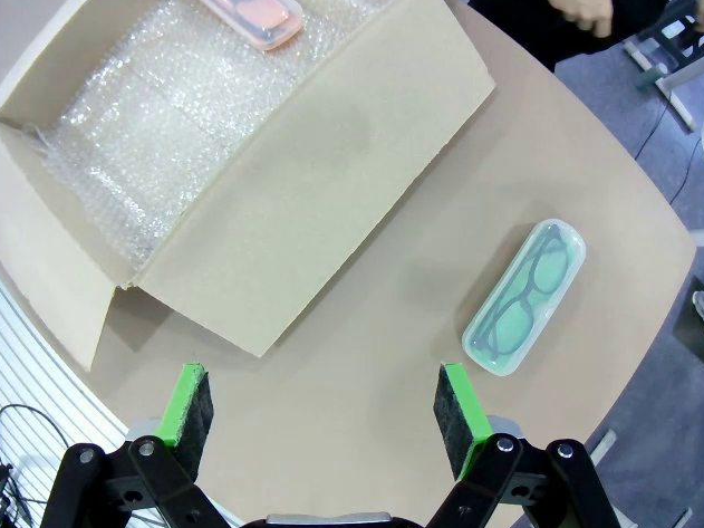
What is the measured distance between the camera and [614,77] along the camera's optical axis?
1320 mm

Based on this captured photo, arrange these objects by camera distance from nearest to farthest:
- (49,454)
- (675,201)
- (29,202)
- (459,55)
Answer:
1. (29,202)
2. (459,55)
3. (49,454)
4. (675,201)

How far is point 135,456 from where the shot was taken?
8.0 cm

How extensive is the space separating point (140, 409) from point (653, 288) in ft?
1.94

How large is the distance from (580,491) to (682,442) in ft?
6.82

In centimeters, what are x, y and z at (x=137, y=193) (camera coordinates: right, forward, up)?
(-20.9, 35.2, 6.9)

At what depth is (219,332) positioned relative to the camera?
31.0 cm

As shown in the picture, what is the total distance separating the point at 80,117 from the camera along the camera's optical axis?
353 millimetres

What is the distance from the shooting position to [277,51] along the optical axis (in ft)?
1.17

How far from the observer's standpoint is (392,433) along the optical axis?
369mm

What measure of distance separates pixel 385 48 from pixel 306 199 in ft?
0.44

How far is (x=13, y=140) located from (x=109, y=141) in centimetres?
10.8

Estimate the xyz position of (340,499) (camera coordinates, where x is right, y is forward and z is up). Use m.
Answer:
(-0.012, 0.366, -0.242)

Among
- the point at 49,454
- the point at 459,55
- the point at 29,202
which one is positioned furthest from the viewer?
the point at 49,454

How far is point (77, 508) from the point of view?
61 millimetres

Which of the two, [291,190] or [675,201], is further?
[675,201]

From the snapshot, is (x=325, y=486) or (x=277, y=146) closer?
(x=277, y=146)

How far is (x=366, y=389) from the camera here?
0.37 metres

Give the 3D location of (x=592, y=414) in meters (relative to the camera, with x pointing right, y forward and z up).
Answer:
(0.275, 0.379, -0.170)

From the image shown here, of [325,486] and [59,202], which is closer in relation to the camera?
[59,202]

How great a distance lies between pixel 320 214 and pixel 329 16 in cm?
21.9

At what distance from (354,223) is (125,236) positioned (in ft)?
0.67

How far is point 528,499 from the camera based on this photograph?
0.292 feet
